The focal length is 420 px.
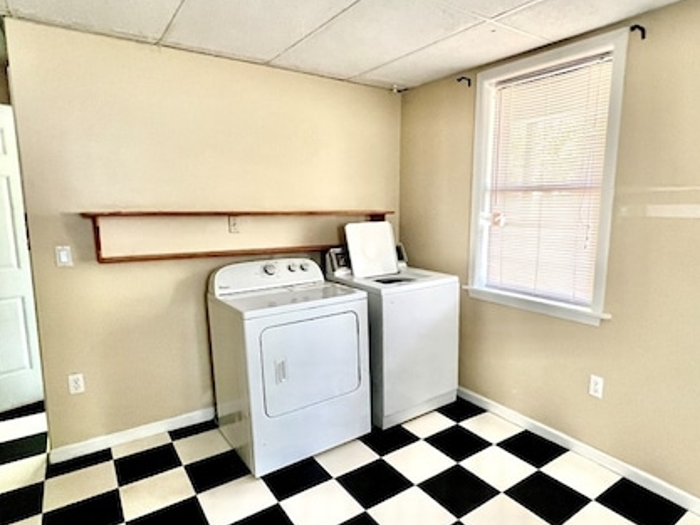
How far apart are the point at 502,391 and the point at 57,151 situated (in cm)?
280

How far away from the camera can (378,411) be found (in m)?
2.54

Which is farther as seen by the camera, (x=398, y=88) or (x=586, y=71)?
(x=398, y=88)

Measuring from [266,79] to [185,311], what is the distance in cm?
150

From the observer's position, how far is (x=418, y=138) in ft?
10.2

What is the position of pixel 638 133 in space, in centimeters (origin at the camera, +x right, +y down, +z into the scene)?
(133, -59, 181)

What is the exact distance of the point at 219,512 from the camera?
194 cm

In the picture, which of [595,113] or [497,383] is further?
[497,383]

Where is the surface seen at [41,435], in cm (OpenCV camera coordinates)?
(-181, 104, 272)

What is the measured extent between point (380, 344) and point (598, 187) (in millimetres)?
1457

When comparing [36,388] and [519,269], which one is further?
[36,388]

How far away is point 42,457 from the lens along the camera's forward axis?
97.5 inches

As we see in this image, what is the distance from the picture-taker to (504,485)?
6.48ft

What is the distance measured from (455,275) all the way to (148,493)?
6.91 ft

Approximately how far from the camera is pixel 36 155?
225 centimetres

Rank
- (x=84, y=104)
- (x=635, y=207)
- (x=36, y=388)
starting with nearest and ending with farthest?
(x=635, y=207) → (x=84, y=104) → (x=36, y=388)

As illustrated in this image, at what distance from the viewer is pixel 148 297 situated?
2.56m

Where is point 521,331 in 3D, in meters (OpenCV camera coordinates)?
(1.06, 0.42, 2.45)

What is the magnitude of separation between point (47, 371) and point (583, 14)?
3.11m

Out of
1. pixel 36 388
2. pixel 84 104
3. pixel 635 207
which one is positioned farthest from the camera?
pixel 36 388

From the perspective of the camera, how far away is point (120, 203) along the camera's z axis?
2.42 metres

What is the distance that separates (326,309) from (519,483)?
132 centimetres

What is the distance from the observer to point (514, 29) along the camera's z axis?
199cm
